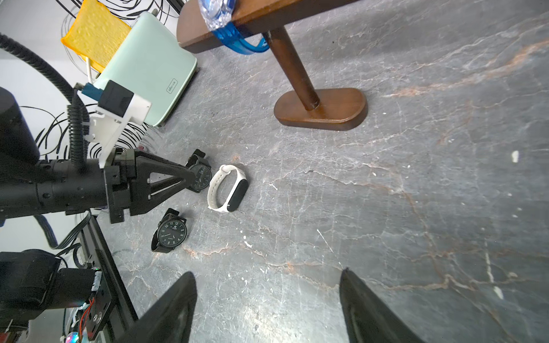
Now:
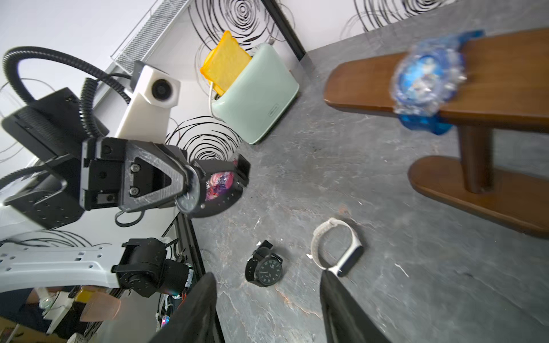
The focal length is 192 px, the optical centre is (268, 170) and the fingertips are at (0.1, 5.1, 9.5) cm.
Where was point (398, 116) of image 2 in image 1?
[215, 34]
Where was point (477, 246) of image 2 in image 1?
[315, 149]
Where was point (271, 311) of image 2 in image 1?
[180, 270]
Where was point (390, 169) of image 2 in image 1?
[266, 113]
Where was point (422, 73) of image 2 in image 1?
out of view
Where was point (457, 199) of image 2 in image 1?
[302, 119]
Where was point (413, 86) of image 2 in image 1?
[211, 1]
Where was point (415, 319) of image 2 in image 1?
[281, 218]
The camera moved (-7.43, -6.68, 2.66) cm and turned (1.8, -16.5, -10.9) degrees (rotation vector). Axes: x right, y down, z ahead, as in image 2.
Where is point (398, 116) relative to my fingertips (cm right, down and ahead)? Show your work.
In image 1: (215, 34)
Lens distortion: small
With the camera's turn undone = (215, 34) rotated by (-1.8, 16.5, 10.9) degrees = (297, 43)
Shift in x = 297 - 398 = -101 px
Pixels from centre = 297 - 268 = 29 px
Depth = (focal length * move right - pixels from centre * move ahead) / shift = (192 * (-7.43) - 29 * 2.66) / (-101) = (-1426.56 - 77.14) / (-101) = -1503.7 / (-101) = 14.9 cm
Right of the camera ~ 10.1 cm
Down from the camera ~ -4.0 cm
Offset = (right, down, depth) - fingertips = (10.1, -4.0, 14.9) - (0.1, 5.1, 9.5) = (10.0, -9.1, 5.4) cm
Is that point where the fingertips would close? no
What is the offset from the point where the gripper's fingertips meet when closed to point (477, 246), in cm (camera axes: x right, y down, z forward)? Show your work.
In image 1: (315, 149)
Lens distortion: small
With the camera's turn undone = (315, 149) rotated by (-1.8, 16.5, 10.9) degrees = (383, 169)
Shift in x = 383 - 477 = -94 px
Pixels from centre = 383 - 268 = 115 px
Depth = (focal length * move right - pixels from centre * move ahead) / shift = (192 * (-7.43) - 115 * 2.66) / (-94) = (-1426.56 - 305.9) / (-94) = -1732.46 / (-94) = 18.4 cm
Right of the camera ~ 20.1 cm
Down from the camera ~ 6.8 cm
Offset = (right, down, depth) - fingertips = (20.1, 6.8, 18.4) - (0.1, 5.1, 9.5) = (20.0, 1.7, 8.9) cm
Is that point where the fingertips would close? no
